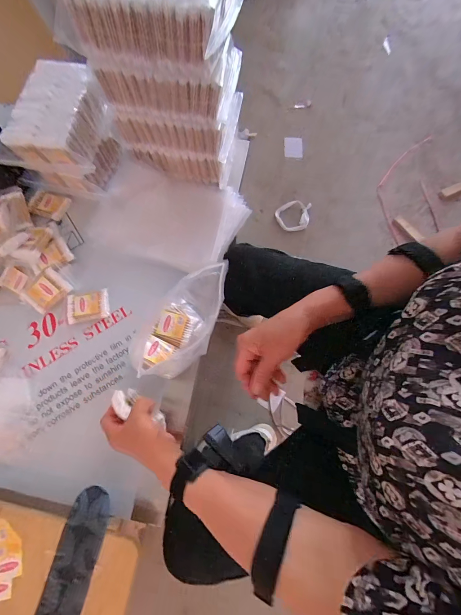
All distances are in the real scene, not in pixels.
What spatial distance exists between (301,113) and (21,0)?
3.434ft

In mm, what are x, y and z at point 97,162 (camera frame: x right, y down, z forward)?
(-281, -308, 590)

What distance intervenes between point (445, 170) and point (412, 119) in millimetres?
262

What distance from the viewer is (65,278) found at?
1.774 ft

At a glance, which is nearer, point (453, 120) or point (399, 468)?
point (399, 468)

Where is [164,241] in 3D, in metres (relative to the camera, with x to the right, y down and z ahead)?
(-0.135, -0.135, 0.572)

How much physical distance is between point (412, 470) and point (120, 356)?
0.465m

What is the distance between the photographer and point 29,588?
0.369 metres

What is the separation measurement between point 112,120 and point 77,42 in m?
0.117

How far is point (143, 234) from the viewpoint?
574mm

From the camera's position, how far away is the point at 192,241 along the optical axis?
1.874ft

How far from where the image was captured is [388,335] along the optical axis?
0.275 meters

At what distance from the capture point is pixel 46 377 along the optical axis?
507 millimetres

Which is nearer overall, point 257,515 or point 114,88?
point 257,515

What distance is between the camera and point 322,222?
1.112m

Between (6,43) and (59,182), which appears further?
(6,43)

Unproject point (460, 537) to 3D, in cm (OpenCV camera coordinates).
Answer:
(12.6, 12.7, 15.3)

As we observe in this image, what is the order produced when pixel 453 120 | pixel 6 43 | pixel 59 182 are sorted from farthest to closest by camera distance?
pixel 453 120, pixel 6 43, pixel 59 182

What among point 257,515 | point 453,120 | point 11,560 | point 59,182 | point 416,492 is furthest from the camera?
point 453,120

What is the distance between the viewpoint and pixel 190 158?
0.570m

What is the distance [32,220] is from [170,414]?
497 mm

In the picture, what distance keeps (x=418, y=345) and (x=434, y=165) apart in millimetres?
1269

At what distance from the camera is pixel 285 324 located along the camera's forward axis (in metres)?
0.336
